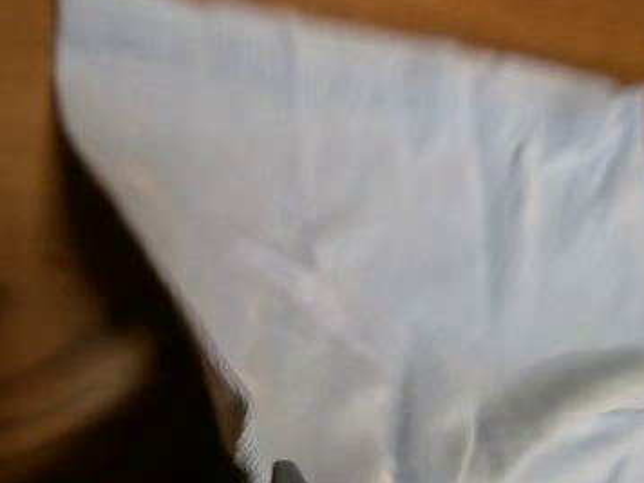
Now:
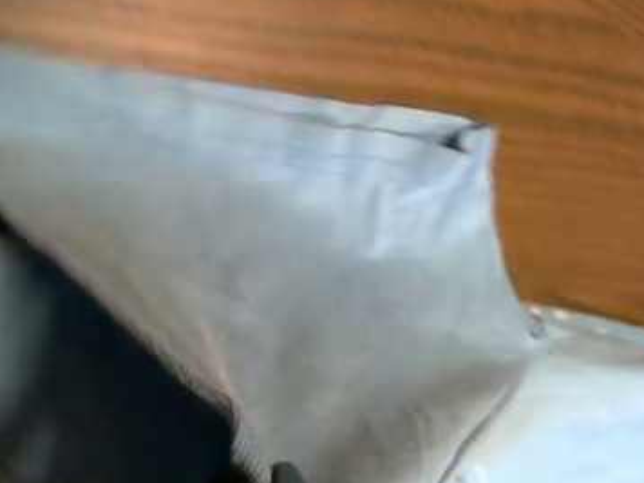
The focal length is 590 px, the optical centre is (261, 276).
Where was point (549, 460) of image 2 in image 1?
out of view
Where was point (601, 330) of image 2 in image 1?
out of view
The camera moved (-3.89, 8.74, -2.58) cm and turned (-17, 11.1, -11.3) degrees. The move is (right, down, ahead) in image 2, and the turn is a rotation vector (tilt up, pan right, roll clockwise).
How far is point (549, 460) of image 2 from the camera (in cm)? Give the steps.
In image 1: out of view, so can't triangulate
Depth ≈ 30.8 cm
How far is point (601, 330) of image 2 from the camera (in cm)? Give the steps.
In image 1: out of view, so can't triangulate
Depth ≈ 30.8 cm
